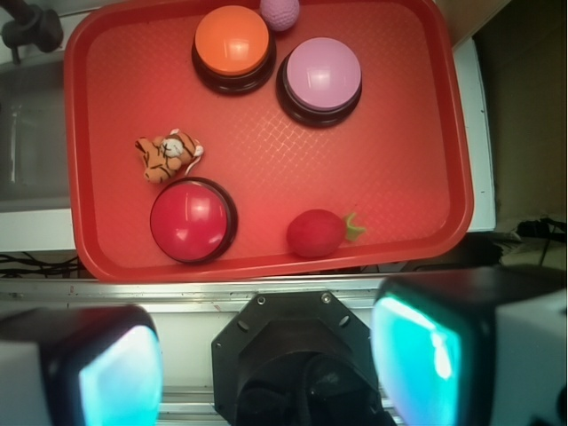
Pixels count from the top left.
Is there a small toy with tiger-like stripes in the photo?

Yes, there is a small toy with tiger-like stripes.

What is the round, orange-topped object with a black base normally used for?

It is a button that is normally pressed to trigger something, such as a sound or a signal.

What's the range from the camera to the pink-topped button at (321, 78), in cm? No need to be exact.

26

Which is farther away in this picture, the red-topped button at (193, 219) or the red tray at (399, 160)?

red tray

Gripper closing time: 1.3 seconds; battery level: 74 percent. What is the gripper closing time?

The gripper closing time is 1.3 seconds.

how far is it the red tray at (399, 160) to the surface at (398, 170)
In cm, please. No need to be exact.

1

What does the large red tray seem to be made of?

The large red tray seems to be made of plastic.

